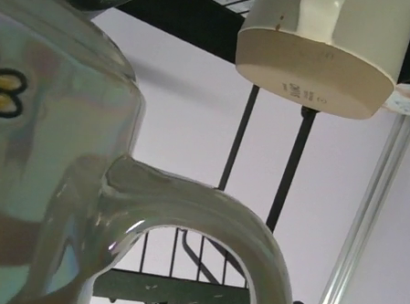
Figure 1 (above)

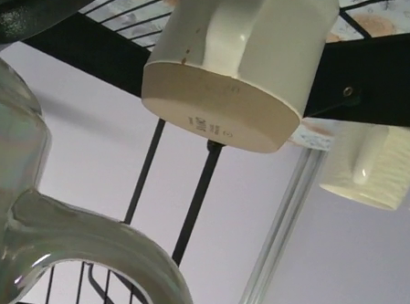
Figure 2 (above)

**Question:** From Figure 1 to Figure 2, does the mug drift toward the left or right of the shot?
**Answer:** left

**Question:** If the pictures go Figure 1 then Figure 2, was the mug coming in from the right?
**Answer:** yes

